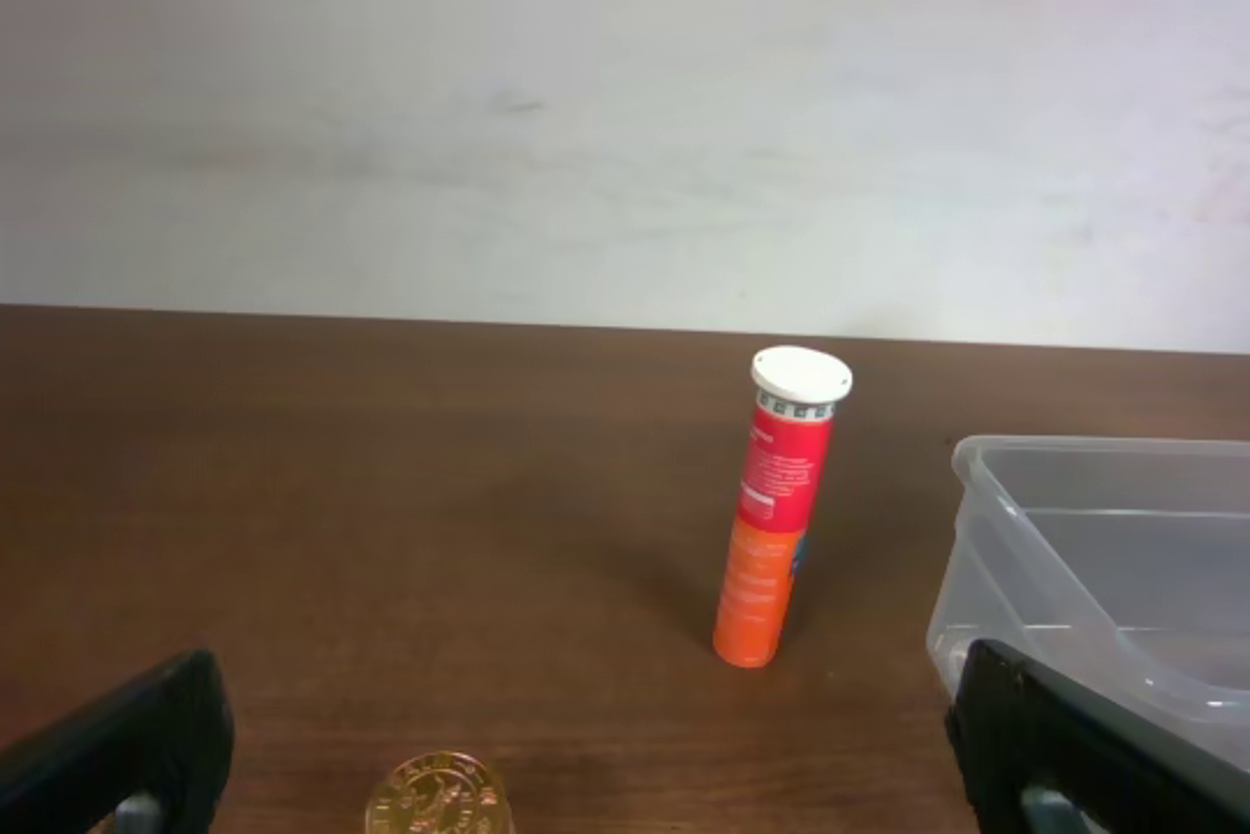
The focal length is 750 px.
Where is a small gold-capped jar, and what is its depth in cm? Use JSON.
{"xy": [440, 798], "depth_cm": 26.0}
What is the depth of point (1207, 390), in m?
0.581
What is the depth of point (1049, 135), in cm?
56.1
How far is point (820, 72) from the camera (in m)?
0.538
